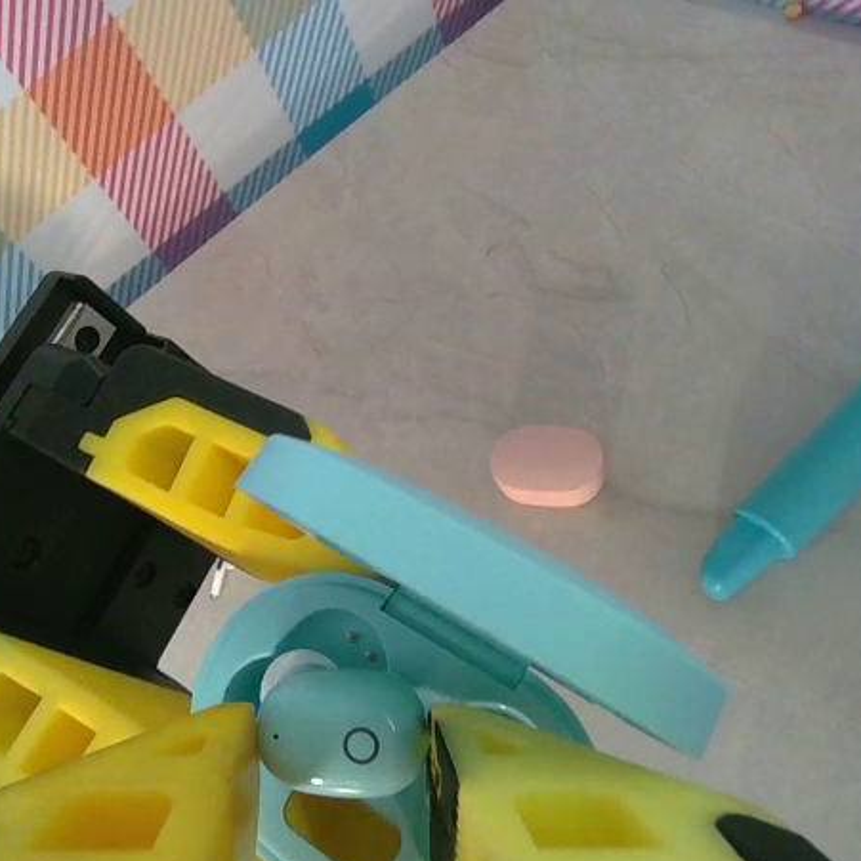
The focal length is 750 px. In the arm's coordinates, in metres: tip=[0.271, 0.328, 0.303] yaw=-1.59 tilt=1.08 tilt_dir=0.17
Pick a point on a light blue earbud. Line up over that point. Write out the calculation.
Light blue earbud: pixel (342, 739)
Where the gripper would land: (342, 743)
Offset right in the image ≈ 0.002 m
Offset up in the image ≈ -0.002 m
Image right, in the arm's axes = (cos(yaw), sin(yaw)) = (cos(-1.59), sin(-1.59)) = (-0.019, -1.000)
Image up, in the arm's axes = (-sin(yaw), cos(yaw)) = (1.000, -0.019)
Move = offset right × image right + offset up × image up = 0.002 × (-0.019, -1.000) + (-0.002) × (1.000, -0.019) = (-0.002, -0.002) m
Target = tip + move = (0.271, 0.328) + (-0.002, -0.002) = (0.269, 0.326) m
Distance to move = √((-0.002)² + (-0.002)²) = 0.003 m
Lined up to begin with (within 0.02 m)? 0.003 < 0.02, so yes
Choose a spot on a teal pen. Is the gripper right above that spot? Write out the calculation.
Teal pen: pixel (848, 468)
Where the gripper would land: (342, 743)
Offset right in the image ≈ 0.153 m
Offset up in the image ≈ 0.160 m
Image right, in the arm's axes = (cos(yaw), sin(yaw)) = (cos(-1.59), sin(-1.59)) = (-0.019, -1.000)
Image up, in the arm's axes = (-sin(yaw), cos(yaw)) = (1.000, -0.019)
Move = offset right × image right + offset up × image up = 0.153 × (-0.019, -1.000) + 0.160 × (1.000, -0.019) = (0.157, -0.156) m
Target = tip + move = (0.271, 0.328) + (0.157, -0.156) = (0.428, 0.172) m
Distance to move = √(0.157² + (-0.156)²) = 0.221 m
Lined up (within 0.02 m)? 0.221 ≥ 0.02, so no
